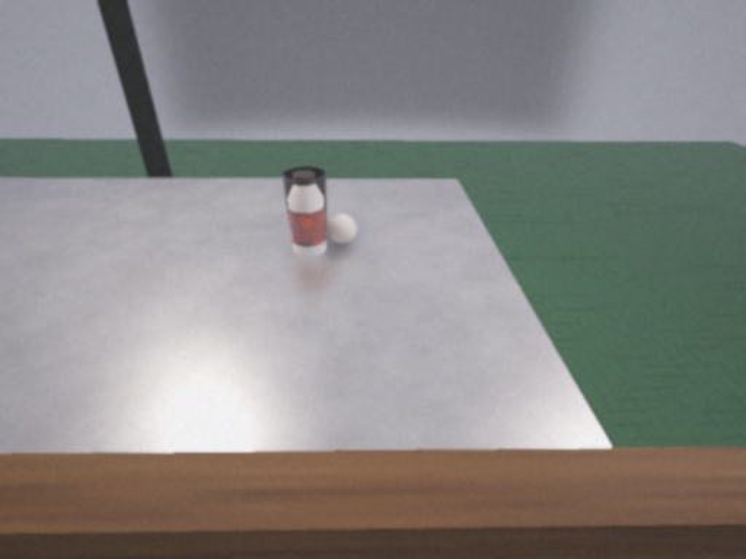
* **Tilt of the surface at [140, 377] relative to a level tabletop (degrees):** 0 deg
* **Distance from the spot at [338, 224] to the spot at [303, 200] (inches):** 3 inches
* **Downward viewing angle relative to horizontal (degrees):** 32 deg
